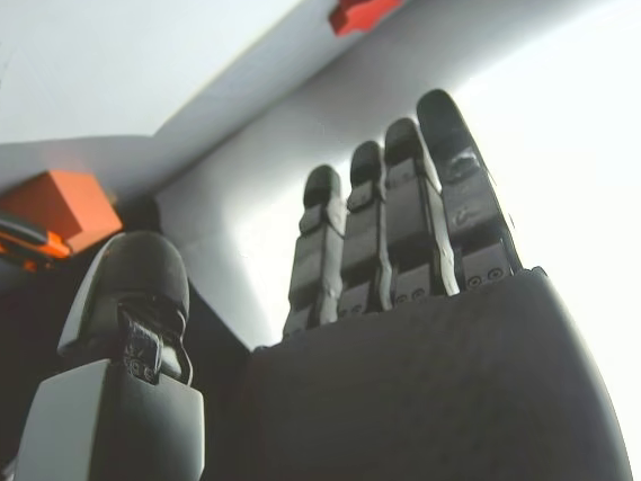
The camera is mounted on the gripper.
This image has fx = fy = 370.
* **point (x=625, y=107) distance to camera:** 0.361 m
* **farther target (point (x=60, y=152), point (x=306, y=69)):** Point (x=306, y=69)
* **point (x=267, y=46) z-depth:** 0.324 m
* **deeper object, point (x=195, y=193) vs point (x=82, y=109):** Point (x=195, y=193)
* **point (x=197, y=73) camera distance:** 0.299 m
